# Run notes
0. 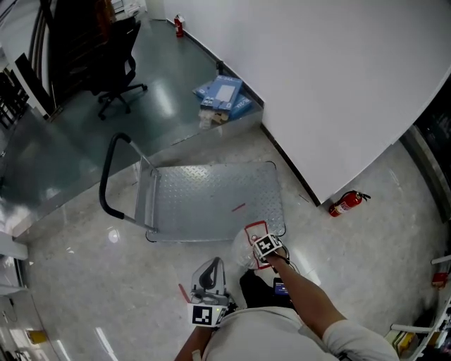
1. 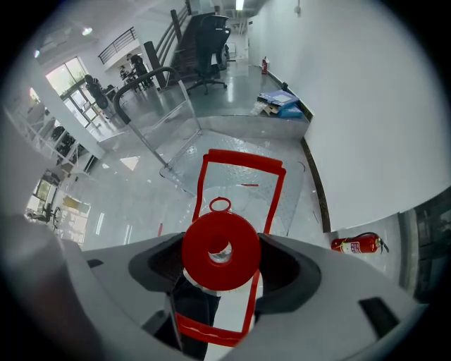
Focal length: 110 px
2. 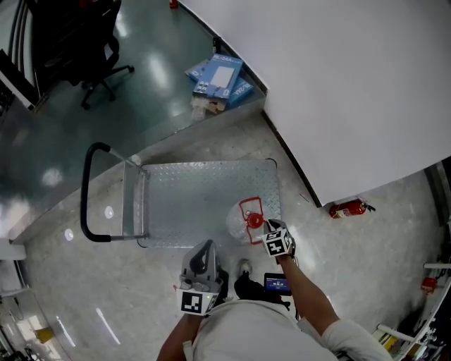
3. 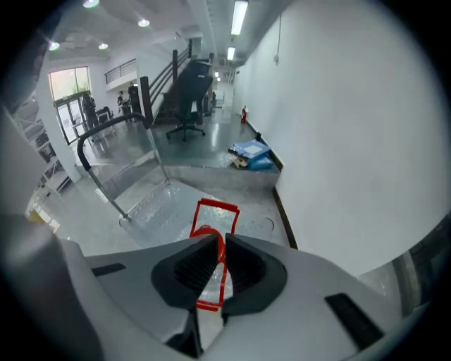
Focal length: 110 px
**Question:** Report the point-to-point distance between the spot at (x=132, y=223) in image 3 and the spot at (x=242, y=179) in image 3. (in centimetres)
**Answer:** It comes to 108.5 cm.

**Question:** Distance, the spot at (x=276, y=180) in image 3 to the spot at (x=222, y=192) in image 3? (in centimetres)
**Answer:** The distance is about 63.5 cm.

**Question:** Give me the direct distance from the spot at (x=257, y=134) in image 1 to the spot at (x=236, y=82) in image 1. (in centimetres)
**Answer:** Estimated: 136.4 cm.

